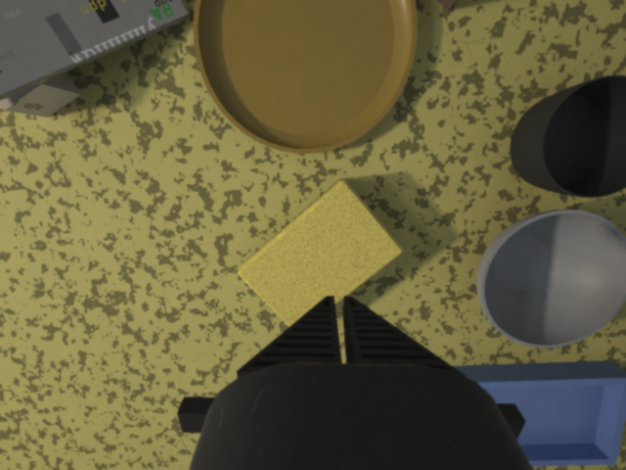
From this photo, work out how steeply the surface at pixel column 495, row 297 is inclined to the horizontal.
44°
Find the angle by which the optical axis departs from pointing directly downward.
14°
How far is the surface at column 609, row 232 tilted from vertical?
13°
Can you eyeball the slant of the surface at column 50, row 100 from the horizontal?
90°
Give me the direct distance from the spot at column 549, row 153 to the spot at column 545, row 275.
3.9 inches
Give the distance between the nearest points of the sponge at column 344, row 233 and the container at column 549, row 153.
4.1 inches
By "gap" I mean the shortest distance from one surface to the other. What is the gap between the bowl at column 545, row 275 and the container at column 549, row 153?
0.3 inches
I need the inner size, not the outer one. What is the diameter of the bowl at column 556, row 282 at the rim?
3.9 inches
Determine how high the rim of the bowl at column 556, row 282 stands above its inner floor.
1.5 inches
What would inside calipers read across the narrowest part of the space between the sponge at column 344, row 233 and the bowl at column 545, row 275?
2.2 inches
